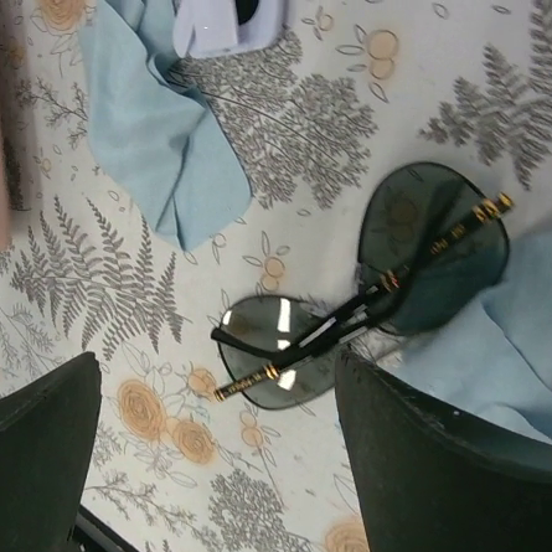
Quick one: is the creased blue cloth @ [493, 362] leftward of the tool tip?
no
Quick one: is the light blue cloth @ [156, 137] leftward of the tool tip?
yes
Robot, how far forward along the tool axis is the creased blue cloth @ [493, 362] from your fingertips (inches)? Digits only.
0.5
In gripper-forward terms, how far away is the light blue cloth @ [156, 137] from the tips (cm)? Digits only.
12.1
